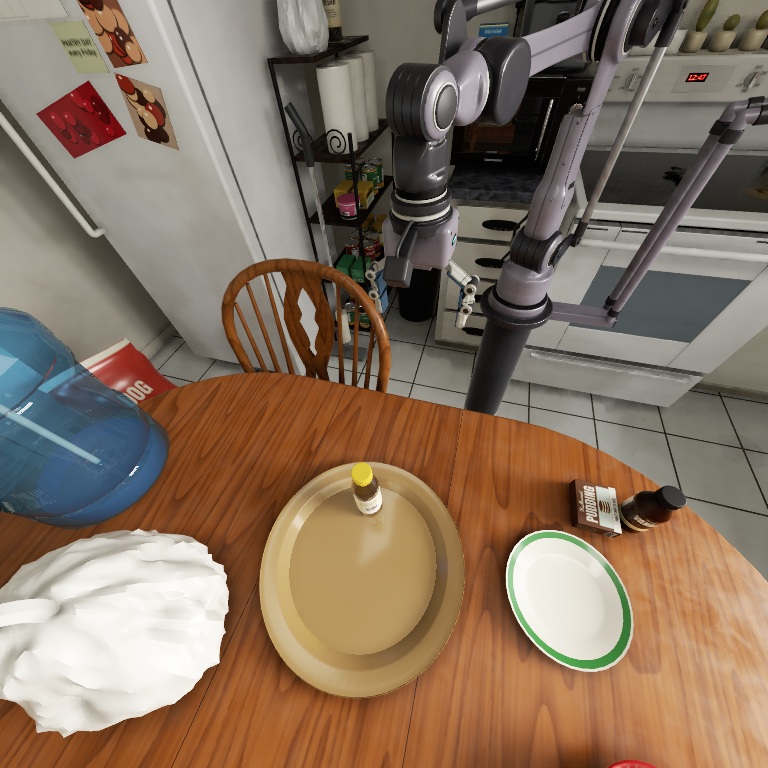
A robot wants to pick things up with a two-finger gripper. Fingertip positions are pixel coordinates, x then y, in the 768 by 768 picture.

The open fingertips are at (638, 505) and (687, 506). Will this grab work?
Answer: Yes

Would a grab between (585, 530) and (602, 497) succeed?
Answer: No

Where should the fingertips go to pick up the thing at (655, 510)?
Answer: [[659, 480], [671, 528]]

